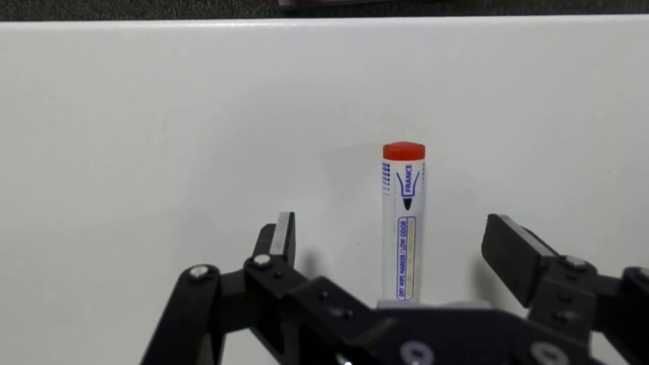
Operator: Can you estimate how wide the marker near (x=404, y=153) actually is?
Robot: Roughly 0.8 inches.
